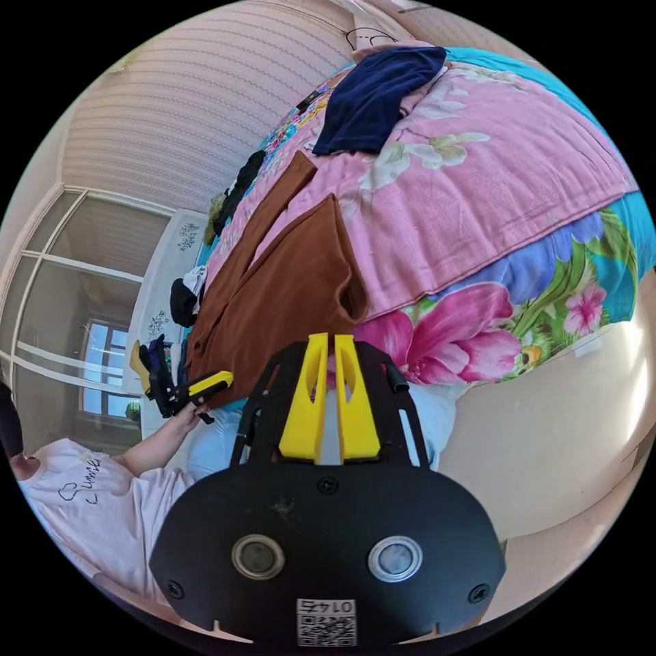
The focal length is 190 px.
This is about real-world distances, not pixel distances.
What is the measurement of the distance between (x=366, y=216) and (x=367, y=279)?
0.078 m

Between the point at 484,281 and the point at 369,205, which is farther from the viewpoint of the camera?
the point at 369,205

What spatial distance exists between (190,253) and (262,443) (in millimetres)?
2172

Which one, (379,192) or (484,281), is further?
(379,192)

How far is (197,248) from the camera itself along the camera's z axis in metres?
1.603

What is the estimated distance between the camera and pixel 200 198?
1519 mm

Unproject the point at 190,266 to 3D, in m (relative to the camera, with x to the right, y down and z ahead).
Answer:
(-1.309, -0.652, 1.522)

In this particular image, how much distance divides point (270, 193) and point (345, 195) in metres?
0.365

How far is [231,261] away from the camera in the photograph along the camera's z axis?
23.24 inches

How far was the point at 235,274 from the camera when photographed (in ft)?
1.655

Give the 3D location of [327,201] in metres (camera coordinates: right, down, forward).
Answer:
(0.003, -0.183, 0.227)

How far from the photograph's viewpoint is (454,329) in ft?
0.472

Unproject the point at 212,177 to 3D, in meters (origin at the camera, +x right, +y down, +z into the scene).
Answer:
(-1.153, -1.592, 1.350)

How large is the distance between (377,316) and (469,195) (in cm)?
14.8

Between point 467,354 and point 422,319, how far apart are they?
0.067 m

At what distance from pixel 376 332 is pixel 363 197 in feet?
0.547

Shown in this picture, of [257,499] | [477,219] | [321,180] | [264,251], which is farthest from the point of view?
[264,251]

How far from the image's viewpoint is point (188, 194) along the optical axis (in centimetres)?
141.2

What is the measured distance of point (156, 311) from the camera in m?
1.233

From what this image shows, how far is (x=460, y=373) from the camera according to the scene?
7.12 inches

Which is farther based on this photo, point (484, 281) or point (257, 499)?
point (484, 281)

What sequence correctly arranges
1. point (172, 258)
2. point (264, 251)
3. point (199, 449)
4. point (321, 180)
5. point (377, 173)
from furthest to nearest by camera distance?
point (172, 258), point (199, 449), point (264, 251), point (321, 180), point (377, 173)

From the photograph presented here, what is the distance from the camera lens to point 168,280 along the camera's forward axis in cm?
135.9
